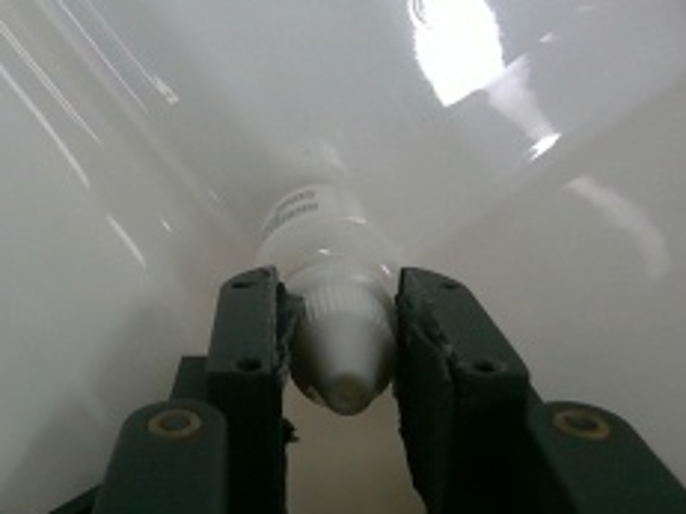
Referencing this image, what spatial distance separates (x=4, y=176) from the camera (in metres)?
0.166

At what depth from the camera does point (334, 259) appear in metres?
0.115

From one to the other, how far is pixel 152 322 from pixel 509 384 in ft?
0.424

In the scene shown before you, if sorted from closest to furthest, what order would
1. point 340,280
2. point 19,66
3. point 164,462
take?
point 164,462, point 340,280, point 19,66

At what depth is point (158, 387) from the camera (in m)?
0.189

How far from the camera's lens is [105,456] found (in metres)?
0.194

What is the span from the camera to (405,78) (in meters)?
0.168

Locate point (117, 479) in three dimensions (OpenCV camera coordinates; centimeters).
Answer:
(-2.2, 2.2, 6.0)

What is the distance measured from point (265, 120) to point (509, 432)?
0.114 m

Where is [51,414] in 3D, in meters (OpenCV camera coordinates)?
(-0.089, 0.048, 0.188)

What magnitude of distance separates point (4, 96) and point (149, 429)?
12.8 centimetres

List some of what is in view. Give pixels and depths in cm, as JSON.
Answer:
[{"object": "small white bottle", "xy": [331, 304], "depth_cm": 9.8}]

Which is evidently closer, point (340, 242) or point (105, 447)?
point (340, 242)

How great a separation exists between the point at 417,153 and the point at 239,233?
0.171ft

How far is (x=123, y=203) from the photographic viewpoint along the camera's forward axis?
17.1cm

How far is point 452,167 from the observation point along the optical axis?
176 mm

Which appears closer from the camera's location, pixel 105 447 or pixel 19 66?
pixel 19 66

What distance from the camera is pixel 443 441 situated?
80 millimetres
